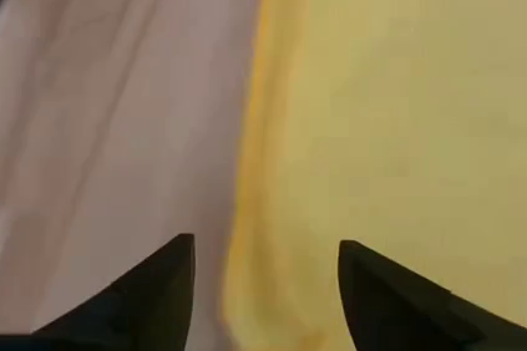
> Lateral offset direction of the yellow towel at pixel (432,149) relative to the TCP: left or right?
Right
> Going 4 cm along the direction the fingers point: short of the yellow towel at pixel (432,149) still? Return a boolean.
True
